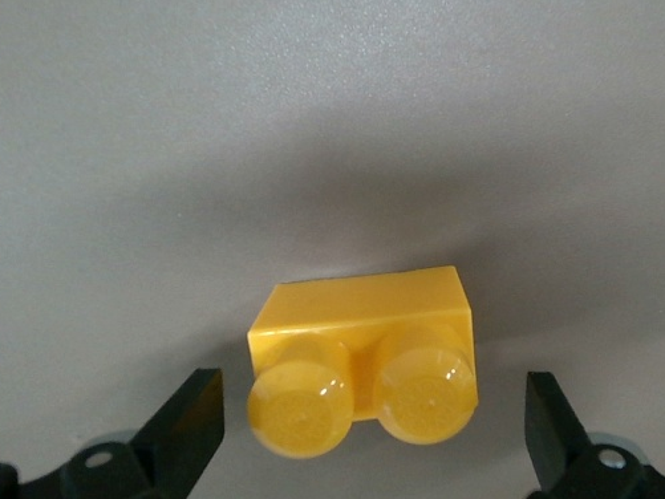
What is the fingertip distance to the yellow block located at [365, 362] in centimetres? Answer: 3.2
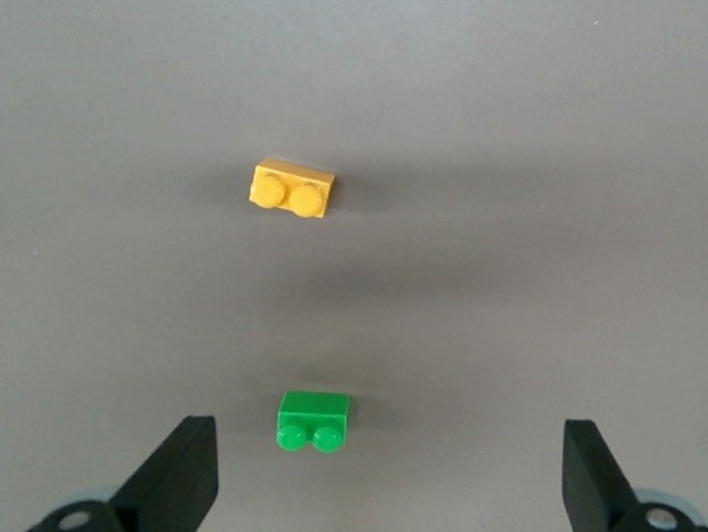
What is the fingertip distance to the yellow block located at [293, 190] in centimetres? Answer: 33.6
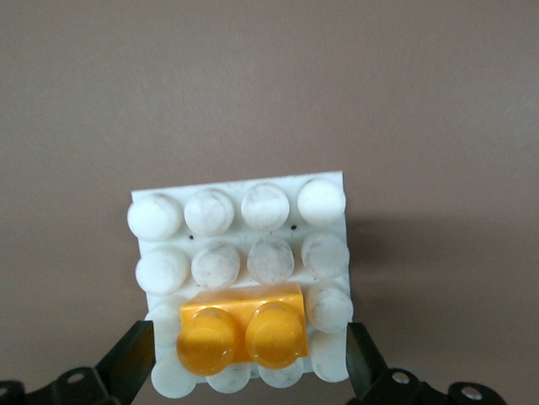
What is the fingertip distance to the yellow block located at [242, 326] in centimetres? Answer: 0.5
